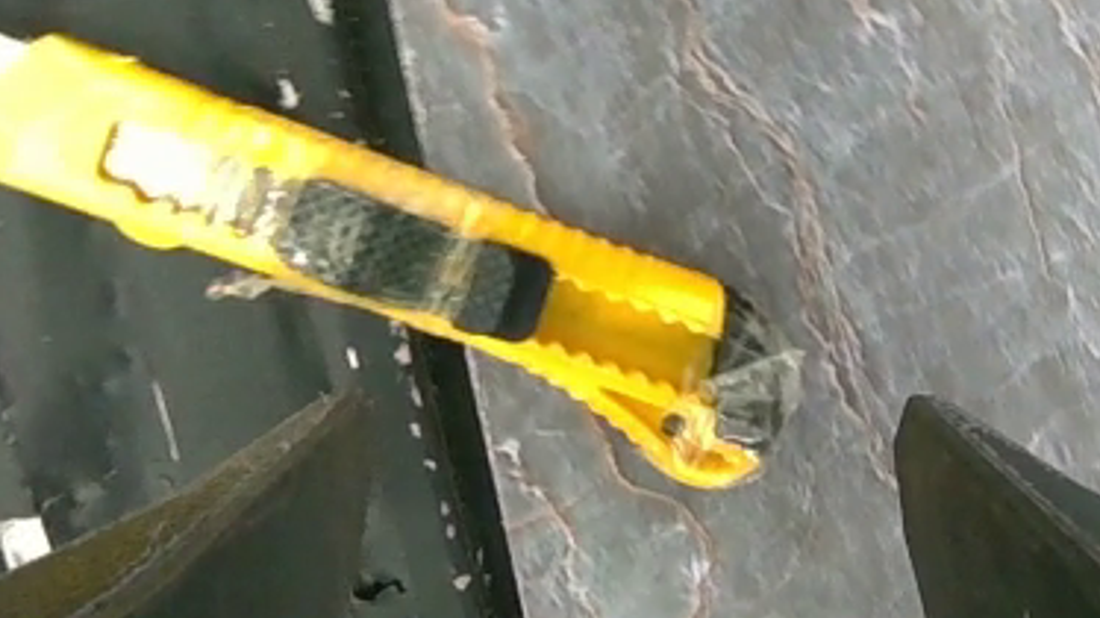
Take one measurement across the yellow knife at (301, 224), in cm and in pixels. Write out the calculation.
True span ≈ 2.5 cm
Endpoints: (276, 288), (338, 135)
Span in pixels = sqrt((338 - 276)^2 + (288 - 135)^2) = 165 px
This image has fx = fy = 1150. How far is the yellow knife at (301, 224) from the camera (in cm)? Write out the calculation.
Distance from the camera = focal length * true span / span in pixels = 1150 * 2.5 / 165 = 17.4 cm
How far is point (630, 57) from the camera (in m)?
0.183
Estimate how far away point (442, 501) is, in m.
0.190
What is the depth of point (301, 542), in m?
0.120
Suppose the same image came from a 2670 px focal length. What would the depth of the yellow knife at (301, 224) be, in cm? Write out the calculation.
Distance from the camera = focal length * true span / span in pixels = 2670 * 2.5 / 165 = 40.5 cm
